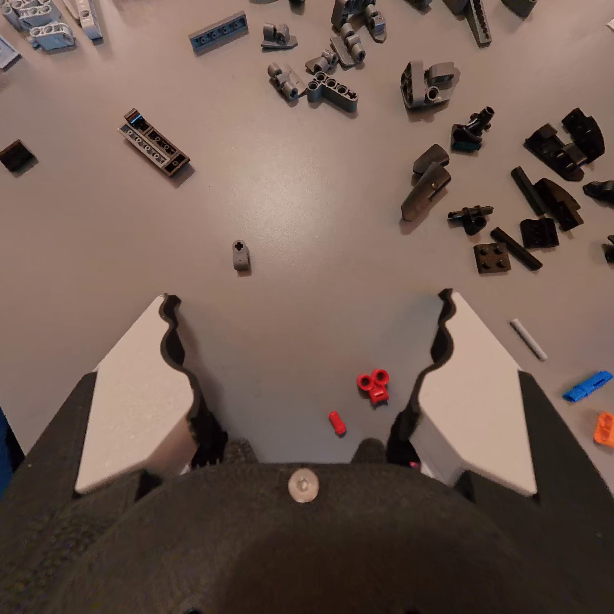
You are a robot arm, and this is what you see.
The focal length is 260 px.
Work out how far the surface at (160, 242) is from the surface at (279, 352). Give it in inches. Answer: 3.7 in
Work out how far the surface at (342, 88) is from the surface at (85, 259). Give it in inches. Answer: 7.2 in
Work out how far the surface at (279, 28) is from the surface at (103, 226). Give it in inches. Answer: 6.6 in
Estimate the distance from the camera to the surface at (72, 315). Give it in inches. Answer: 5.6 in
